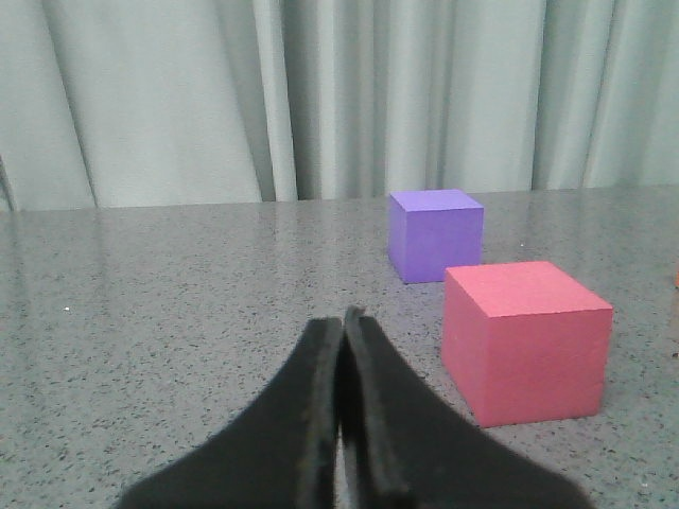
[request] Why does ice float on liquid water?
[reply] Ice floats because it is less dense than liquid water.
[request] How far does the camera sit from the surface at (649,334)? Use a full sentence.
[reply] The surface at (649,334) has a depth from the camera of 33 centimetres.
[request] What distance is the surface at (438,97) from the camera at? Use a full sentence.
[reply] The scene depth at the surface at (438,97) is 66 centimetres.
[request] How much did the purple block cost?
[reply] Can't tell from the photo.
[request] I want to know how far the surface at (188,159) is from the camera. Use a full sentence.
[reply] The distance from the camera to the surface at (188,159) comes out to 63 centimetres.
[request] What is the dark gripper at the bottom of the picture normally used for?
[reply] It is normally used for grasping and holding objects.
[request] which is deeper the pink cube at (527,339) or the surface at (427,362)
Use a full sentence.
[reply] Checking the pink cube at (527,339) against the surface at (427,362), the farther from the camera turns out to be the surface at (427,362).
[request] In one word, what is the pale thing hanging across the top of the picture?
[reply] Curtain
